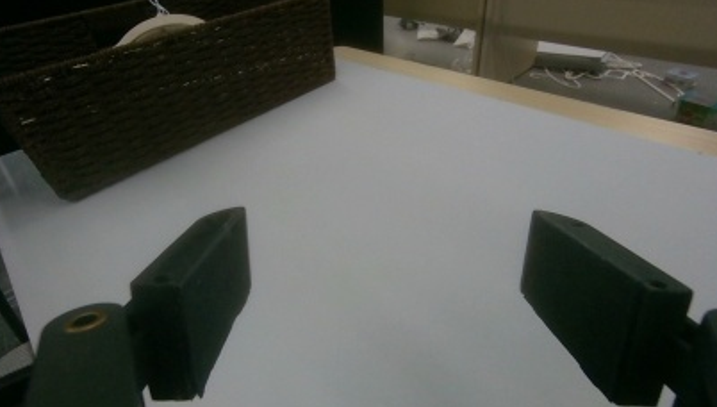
1. Tell me the distance from the camera to the basket at (154, 88).
The depth at the basket at (154, 88) is 38.8cm.
2. please estimate depth for the surface at (428, 199)
From where the picture was taken, the surface at (428, 199) is about 33.9cm away.
3. Give me the direct distance from the surface at (543, 297) to the basket at (154, 88).
The direct distance between the surface at (543, 297) and the basket at (154, 88) works out to 41.2cm.
4. Which is at less depth: the surface at (16, 140) or the surface at (321, 347)?
When the surface at (16, 140) and the surface at (321, 347) are compared by distance to the camera, the closer is the surface at (321, 347).
5. What's the depth of the surface at (543, 297) in this frame?
The distance from the camera to the surface at (543, 297) is 9.1cm.
6. Tell me if the surface at (685, 9) is nearer to the camera than 270cm. Write 1 for yes and 0 for no.
1
